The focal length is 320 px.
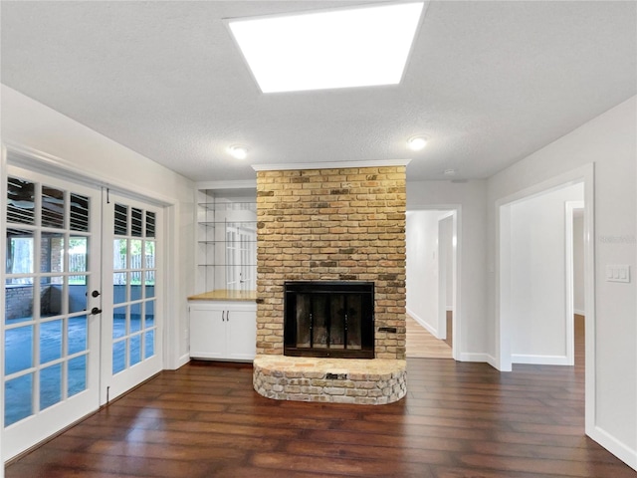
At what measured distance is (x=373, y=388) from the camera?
9.69 ft

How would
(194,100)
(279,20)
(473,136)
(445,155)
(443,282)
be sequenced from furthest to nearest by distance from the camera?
(443,282) → (445,155) → (473,136) → (194,100) → (279,20)

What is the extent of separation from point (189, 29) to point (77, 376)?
276 centimetres

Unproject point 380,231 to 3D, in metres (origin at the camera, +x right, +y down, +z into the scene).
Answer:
(0.68, -0.08, 3.48)

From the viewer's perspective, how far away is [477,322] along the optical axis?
4156 mm

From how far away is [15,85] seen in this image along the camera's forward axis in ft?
6.21

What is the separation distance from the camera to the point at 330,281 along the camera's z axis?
3.53 meters

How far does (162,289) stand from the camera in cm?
374

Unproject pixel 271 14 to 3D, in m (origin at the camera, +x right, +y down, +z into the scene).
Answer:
(-0.20, -0.96, 1.36)

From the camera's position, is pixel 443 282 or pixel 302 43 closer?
pixel 302 43

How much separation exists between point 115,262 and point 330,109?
2448 mm

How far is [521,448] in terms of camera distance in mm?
2242

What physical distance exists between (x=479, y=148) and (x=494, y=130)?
1.45 feet

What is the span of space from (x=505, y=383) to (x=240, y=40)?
390 centimetres

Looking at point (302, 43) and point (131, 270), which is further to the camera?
point (131, 270)

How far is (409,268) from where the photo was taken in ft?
24.6

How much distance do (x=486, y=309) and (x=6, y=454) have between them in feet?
15.3

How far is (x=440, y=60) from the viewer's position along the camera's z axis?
5.44 feet

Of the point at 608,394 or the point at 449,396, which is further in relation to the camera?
the point at 449,396

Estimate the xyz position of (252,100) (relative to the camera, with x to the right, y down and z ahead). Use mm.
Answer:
(-434, -910, 2096)

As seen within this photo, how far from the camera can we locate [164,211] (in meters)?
3.80

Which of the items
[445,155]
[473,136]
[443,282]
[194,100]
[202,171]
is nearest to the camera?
[194,100]

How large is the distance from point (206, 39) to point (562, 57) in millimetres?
1771
